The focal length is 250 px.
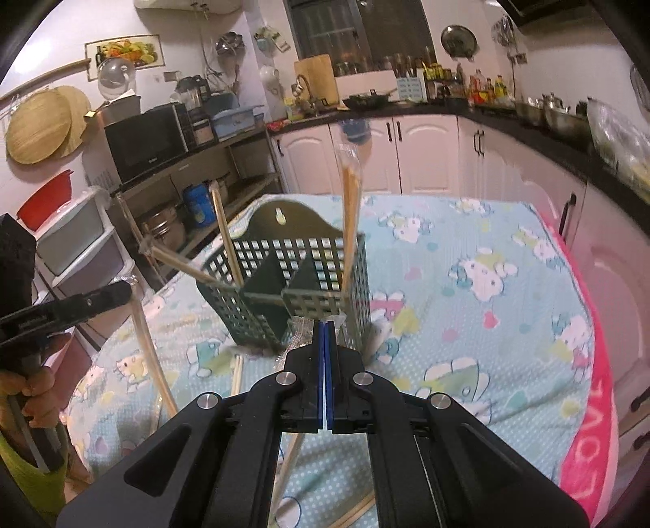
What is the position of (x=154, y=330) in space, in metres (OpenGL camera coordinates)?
(-0.303, -0.113, -0.365)

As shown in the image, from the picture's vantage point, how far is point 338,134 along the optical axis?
1.440 m

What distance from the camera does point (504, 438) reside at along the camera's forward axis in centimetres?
14.0

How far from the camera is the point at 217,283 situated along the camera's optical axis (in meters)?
0.251

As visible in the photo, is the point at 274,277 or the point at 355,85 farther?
the point at 355,85

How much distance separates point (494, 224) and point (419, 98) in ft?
5.570

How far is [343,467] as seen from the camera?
0.552 ft

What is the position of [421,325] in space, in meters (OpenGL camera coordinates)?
(0.116, -0.069, -0.274)

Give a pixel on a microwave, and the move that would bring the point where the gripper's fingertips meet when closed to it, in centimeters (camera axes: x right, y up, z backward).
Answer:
(146, 138), offset (-72.0, 56.0, -59.5)

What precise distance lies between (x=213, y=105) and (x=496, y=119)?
4.981 feet

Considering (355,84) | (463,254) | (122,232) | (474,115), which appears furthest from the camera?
(355,84)

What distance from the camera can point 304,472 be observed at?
0.169m

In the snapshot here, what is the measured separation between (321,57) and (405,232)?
6.483 ft

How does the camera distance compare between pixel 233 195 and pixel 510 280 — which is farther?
pixel 233 195

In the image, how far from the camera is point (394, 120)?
1.282 m

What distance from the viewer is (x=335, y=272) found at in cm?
27.7

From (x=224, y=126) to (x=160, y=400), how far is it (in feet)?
4.695

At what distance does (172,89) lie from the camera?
1.066 meters
